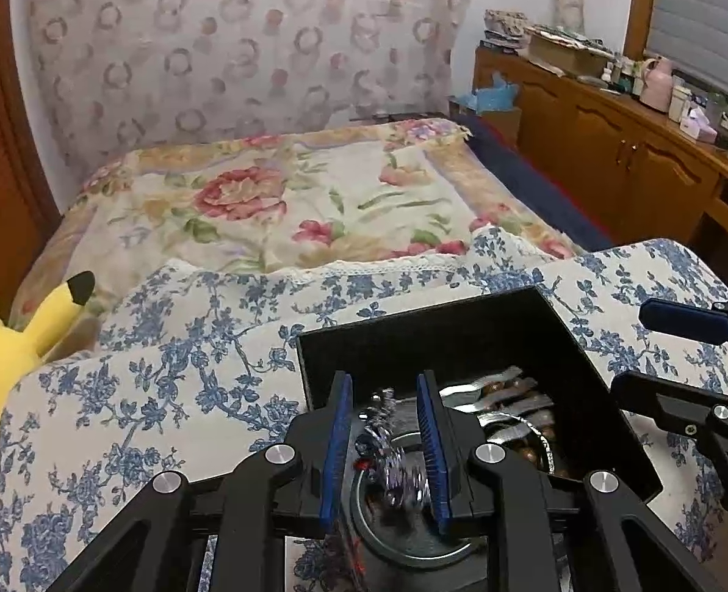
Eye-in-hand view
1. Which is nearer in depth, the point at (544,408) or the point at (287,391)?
The point at (544,408)
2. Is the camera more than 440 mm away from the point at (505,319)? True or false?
False
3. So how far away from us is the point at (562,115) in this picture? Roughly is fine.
1350 mm
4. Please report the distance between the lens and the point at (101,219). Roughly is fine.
802 mm
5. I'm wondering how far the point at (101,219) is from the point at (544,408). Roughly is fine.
1042 mm
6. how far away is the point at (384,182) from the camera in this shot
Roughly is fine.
962 mm
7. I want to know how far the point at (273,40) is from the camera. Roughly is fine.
1470 mm
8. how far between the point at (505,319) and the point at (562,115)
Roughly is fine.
1618 mm
